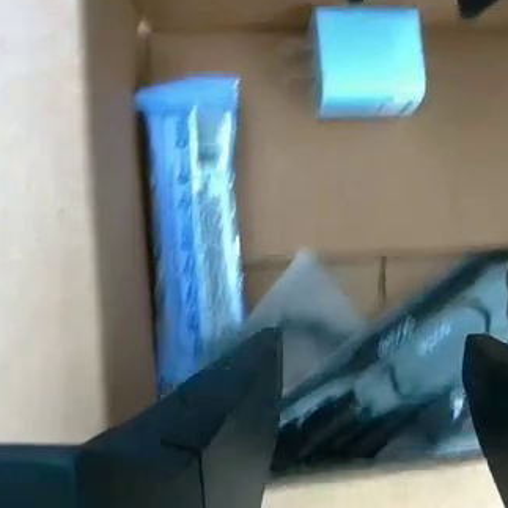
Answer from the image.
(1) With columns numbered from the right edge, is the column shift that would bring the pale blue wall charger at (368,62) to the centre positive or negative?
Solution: Positive.
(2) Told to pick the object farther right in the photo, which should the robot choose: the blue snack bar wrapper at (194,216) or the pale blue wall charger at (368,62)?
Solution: The pale blue wall charger.
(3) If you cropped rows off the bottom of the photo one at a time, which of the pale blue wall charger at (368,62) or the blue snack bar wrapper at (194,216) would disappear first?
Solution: The blue snack bar wrapper.
